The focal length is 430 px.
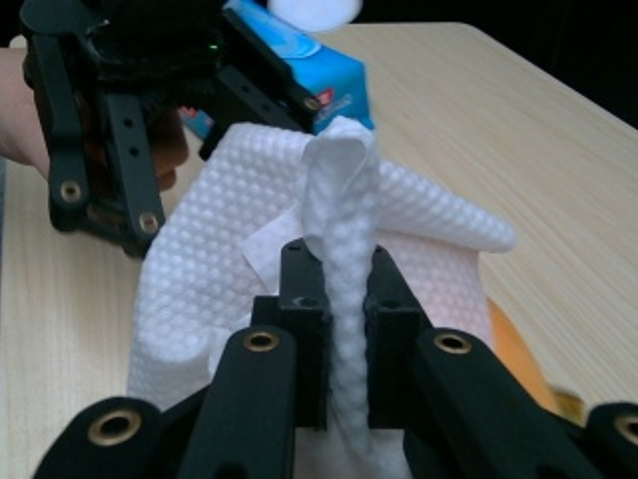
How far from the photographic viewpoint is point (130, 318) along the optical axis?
22.5 centimetres

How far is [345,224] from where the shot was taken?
0.09 m

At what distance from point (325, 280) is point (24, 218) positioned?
0.25 m

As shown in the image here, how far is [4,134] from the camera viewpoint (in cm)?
17.9

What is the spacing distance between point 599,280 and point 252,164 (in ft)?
0.98

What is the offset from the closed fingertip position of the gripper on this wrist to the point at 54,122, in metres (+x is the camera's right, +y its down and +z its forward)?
(-0.075, -0.040, 0.004)

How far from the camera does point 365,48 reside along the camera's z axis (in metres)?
0.53

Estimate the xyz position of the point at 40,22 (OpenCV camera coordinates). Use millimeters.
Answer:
(-83, -65, 123)

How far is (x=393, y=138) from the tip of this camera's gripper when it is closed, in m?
0.31

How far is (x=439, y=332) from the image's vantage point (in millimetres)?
73

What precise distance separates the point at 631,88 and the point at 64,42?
1726 millimetres

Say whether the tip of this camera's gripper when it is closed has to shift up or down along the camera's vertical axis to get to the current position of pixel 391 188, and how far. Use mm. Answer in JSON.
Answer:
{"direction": "up", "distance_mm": 18}

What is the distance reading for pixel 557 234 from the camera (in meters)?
0.34

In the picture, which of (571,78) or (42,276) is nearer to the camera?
(42,276)

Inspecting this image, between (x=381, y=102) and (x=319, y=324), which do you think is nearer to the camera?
(x=319, y=324)

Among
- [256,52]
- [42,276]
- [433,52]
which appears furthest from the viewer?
[433,52]

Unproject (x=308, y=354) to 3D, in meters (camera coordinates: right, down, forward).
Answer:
(-0.002, 0.020, 0.075)

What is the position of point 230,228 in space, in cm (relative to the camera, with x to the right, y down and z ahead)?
(-2.2, -0.3, 10.4)

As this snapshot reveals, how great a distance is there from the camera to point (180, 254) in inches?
3.95

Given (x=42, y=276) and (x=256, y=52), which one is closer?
(x=256, y=52)

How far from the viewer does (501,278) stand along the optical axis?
29.5 centimetres

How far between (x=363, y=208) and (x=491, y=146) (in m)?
0.37

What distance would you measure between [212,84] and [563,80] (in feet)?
5.52

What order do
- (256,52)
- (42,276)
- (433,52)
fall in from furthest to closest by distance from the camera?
(433,52), (42,276), (256,52)

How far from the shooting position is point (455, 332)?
0.240 feet

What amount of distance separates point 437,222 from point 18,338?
21.0 centimetres

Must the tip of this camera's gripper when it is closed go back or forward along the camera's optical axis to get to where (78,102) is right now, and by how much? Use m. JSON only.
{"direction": "forward", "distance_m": 0.025}
